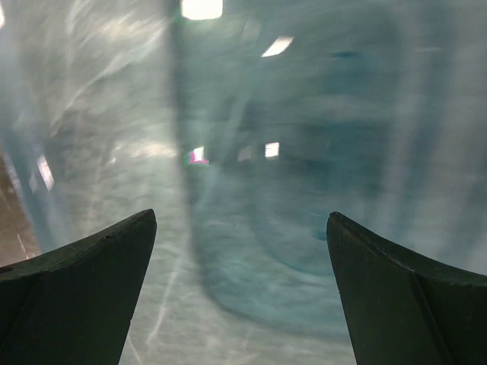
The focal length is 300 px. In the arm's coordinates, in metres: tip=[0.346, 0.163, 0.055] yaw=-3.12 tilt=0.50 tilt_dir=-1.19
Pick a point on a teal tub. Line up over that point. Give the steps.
Teal tub: at (304, 151)
Spot straight below the gripper: (254, 183)
Offset right in the image ≈ 0.030 m
Offset up in the image ≈ 0.023 m
Image right, in the arm's axes = (cos(yaw), sin(yaw)) = (cos(-3.12), sin(-3.12)) = (-1.000, -0.022)
Image up, in the arm's axes = (-sin(yaw), cos(yaw)) = (0.022, -1.000)
Move = offset right × image right + offset up × image up = 0.030 × (-1.000, -0.022) + 0.023 × (0.022, -1.000) = (-0.029, -0.024) m
Target = tip + move = (0.346, 0.163) + (-0.029, -0.024) = (0.317, 0.139) m
Length of the move = √((-0.029)² + (-0.024)²) = 0.038 m
Lined up already (within 0.02 m)? 0.038 ≥ 0.02, so no
